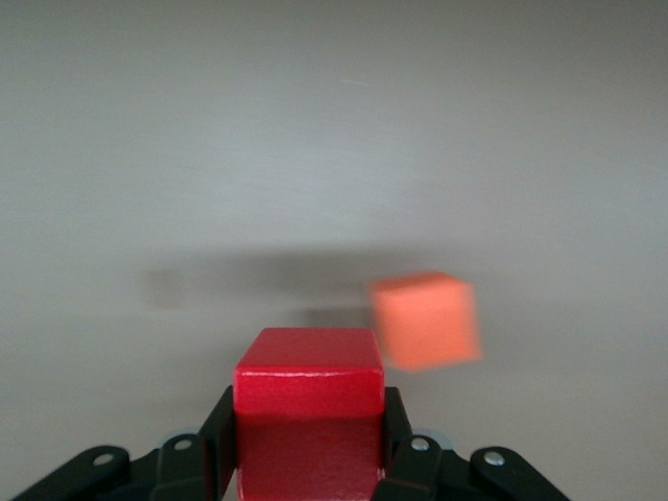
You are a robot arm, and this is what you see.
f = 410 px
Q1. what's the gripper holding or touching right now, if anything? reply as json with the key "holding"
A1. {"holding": "red block"}

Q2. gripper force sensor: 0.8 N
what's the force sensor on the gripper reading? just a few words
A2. it reads 0.8 N

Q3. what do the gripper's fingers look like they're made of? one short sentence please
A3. they look like black plastic with metal screws.

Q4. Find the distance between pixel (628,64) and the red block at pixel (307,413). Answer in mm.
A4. 328 mm.

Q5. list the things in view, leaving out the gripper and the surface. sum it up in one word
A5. blocks

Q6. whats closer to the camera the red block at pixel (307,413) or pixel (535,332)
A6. The red block at pixel (307,413).

